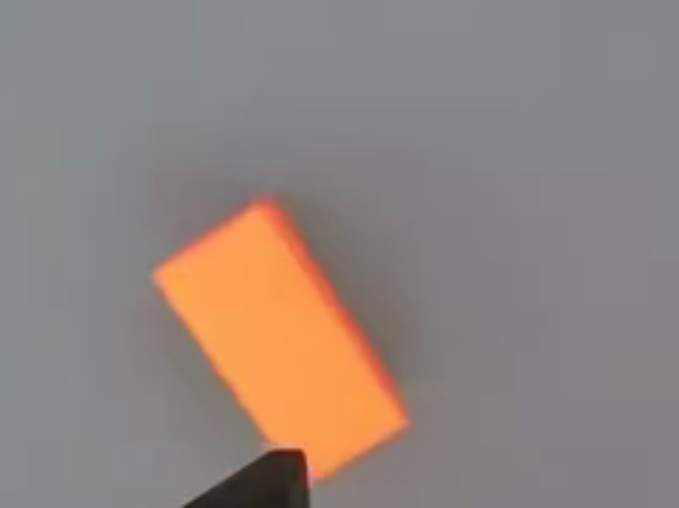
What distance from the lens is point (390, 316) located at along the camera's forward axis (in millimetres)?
228

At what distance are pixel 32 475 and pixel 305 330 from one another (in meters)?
0.083

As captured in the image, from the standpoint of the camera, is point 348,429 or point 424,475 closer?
point 348,429

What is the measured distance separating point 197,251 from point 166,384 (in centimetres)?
4.4

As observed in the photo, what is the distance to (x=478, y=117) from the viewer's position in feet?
0.728

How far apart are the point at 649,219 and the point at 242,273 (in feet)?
0.334

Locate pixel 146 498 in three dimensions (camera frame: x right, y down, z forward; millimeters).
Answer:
(-48, 62, 235)

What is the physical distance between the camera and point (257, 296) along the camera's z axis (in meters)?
0.205

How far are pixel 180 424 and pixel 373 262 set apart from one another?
63mm

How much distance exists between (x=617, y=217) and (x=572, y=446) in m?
0.061

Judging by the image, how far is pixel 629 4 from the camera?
0.220 meters

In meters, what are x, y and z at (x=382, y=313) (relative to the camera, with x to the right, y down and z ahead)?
(0.011, 0.015, 0.228)

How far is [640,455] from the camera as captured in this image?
0.769 ft

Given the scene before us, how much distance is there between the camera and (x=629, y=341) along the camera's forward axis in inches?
9.07

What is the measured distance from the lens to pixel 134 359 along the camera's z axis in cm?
22.9

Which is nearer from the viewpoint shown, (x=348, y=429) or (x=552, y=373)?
(x=348, y=429)

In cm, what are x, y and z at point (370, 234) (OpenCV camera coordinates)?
(0.8, -0.5, 22.5)

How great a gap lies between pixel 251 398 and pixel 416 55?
0.290 ft

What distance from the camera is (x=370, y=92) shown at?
0.723ft

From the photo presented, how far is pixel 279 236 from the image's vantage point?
0.203m
